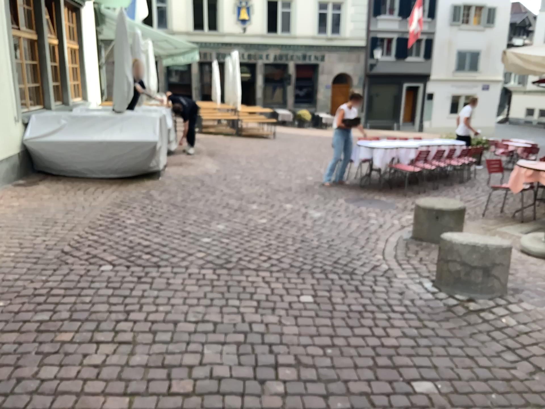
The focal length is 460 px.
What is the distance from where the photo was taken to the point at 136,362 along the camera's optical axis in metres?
2.30

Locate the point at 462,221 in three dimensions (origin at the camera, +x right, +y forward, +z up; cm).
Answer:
(201, 473, -17)

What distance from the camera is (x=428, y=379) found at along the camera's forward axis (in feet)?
7.47

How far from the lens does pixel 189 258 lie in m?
3.82

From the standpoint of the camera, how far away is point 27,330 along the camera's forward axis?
101 inches

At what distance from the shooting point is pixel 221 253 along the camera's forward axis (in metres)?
3.98

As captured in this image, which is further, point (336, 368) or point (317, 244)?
point (317, 244)

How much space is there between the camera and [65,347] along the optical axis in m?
2.41

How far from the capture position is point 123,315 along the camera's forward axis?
2771 millimetres

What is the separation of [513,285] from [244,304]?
2.11 meters

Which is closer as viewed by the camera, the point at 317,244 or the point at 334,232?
the point at 317,244

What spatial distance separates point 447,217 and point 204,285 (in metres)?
2.73

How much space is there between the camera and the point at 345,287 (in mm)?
3422

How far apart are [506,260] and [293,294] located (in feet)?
4.95

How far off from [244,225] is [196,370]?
2668 mm

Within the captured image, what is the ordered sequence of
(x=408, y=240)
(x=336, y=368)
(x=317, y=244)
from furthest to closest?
(x=408, y=240)
(x=317, y=244)
(x=336, y=368)

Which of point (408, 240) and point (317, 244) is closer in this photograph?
point (317, 244)

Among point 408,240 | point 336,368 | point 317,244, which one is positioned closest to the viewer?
point 336,368

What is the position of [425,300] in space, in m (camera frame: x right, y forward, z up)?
(1.12, 3.23, -0.68)

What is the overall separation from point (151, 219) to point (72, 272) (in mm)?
1555

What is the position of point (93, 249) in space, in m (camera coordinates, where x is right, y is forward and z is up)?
(-1.48, 3.87, -0.38)

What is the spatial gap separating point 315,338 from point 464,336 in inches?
35.7

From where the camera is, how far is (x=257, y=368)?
231cm
